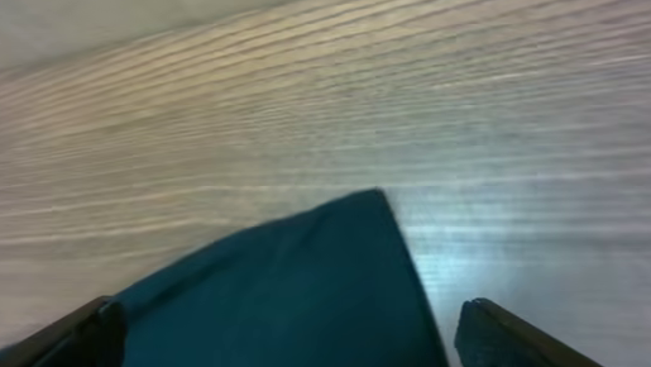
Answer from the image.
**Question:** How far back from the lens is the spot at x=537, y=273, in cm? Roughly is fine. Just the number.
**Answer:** 19

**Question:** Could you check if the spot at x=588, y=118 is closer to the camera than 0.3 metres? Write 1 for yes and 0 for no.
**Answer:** 1

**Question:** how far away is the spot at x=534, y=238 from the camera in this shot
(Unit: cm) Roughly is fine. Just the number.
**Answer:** 19

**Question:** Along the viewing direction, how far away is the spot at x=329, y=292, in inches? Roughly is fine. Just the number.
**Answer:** 8

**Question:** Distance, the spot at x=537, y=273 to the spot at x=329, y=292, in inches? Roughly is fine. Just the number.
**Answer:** 4

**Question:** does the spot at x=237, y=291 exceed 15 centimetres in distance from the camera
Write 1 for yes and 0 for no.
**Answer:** 1

